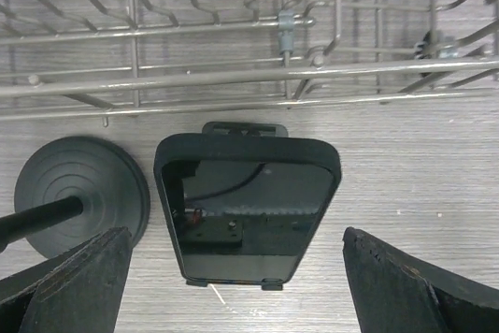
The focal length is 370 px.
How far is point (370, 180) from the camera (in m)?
0.304
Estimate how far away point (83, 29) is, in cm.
29.5
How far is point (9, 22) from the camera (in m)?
0.294
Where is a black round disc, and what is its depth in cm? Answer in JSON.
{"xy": [89, 168], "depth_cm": 29.0}
